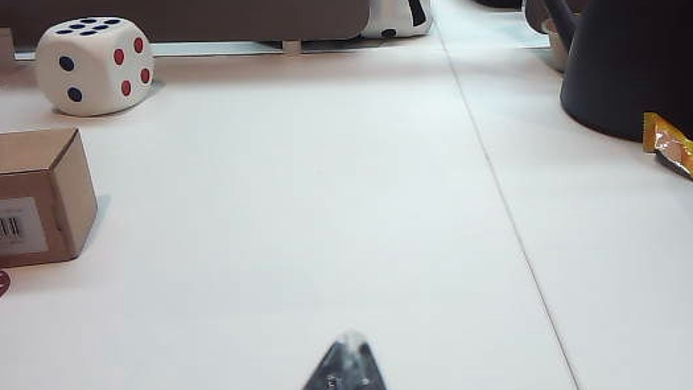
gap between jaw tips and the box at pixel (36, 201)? approximately 35.4 cm
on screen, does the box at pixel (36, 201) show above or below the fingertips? above
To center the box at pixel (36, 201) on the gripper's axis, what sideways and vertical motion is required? 22.5 cm to the left, 16.1 cm down
